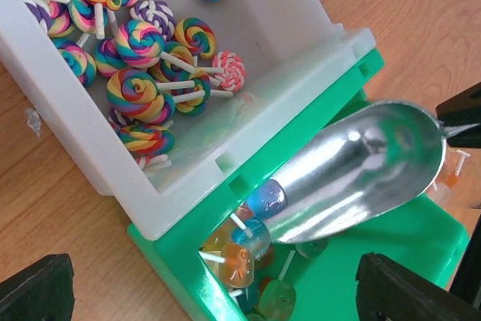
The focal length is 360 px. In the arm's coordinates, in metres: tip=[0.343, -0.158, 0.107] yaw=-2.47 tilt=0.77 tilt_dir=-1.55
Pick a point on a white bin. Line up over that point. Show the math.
White bin: pixel (272, 19)
Going straight down, the gripper lands at: (186, 266)
Error right in the image ~ 0.088 m
Error up in the image ~ 0.136 m
Image right, in the arm's axes = (cos(yaw), sin(yaw)) = (cos(-2.47), sin(-2.47)) = (-0.783, -0.622)
Image up, in the arm's axes = (-sin(yaw), cos(yaw)) = (0.622, -0.783)
Move = error right * image right + error up * image up = 0.088 * (-0.783, -0.622) + 0.136 * (0.622, -0.783) = (0.016, -0.161) m
Target = tip + move = (0.343, -0.158) + (0.016, -0.161) = (0.359, -0.319) m
Distance to move = sqrt(0.016**2 + (-0.161)**2) = 0.162 m
Lined up before the move (within 0.02 m)? 0.162 >= 0.02, so no
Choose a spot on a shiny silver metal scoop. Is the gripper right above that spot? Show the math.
Shiny silver metal scoop: pixel (376, 158)
Going straight down, the gripper lands at: (186, 266)
Error right in the image ~ 0.118 m
Error up in the image ~ 0.043 m
Image right, in the arm's axes = (cos(yaw), sin(yaw)) = (cos(-2.47), sin(-2.47)) = (-0.783, -0.622)
Image up, in the arm's axes = (-sin(yaw), cos(yaw)) = (0.622, -0.783)
Move = error right * image right + error up * image up = 0.118 * (-0.783, -0.622) + 0.043 * (0.622, -0.783) = (-0.066, -0.107) m
Target = tip + move = (0.343, -0.158) + (-0.066, -0.107) = (0.277, -0.265) m
Distance to move = sqrt((-0.066)**2 + (-0.107)**2) = 0.126 m
Lined up (within 0.02 m)? 0.126 >= 0.02, so no
